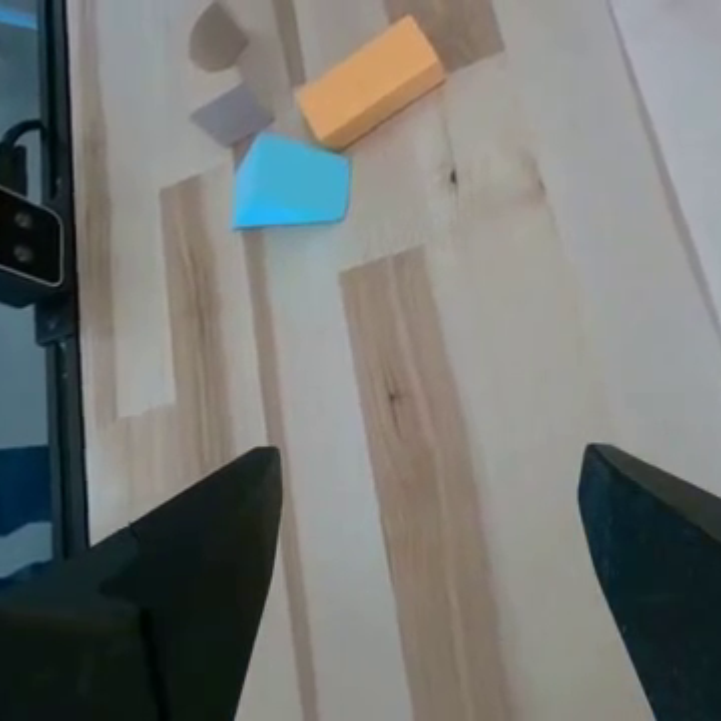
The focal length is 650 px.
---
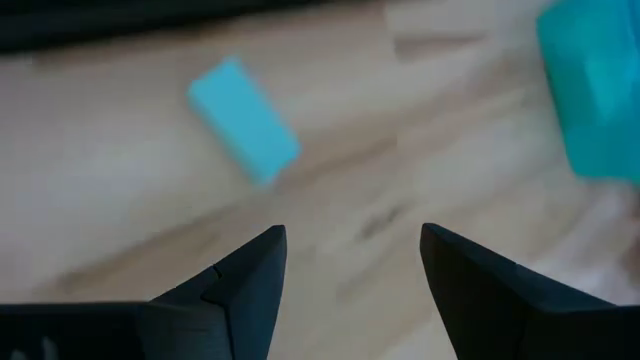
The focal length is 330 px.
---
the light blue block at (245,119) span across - 32 mm.
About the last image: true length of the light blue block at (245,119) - 61 mm.
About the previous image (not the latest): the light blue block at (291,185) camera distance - 275 mm.
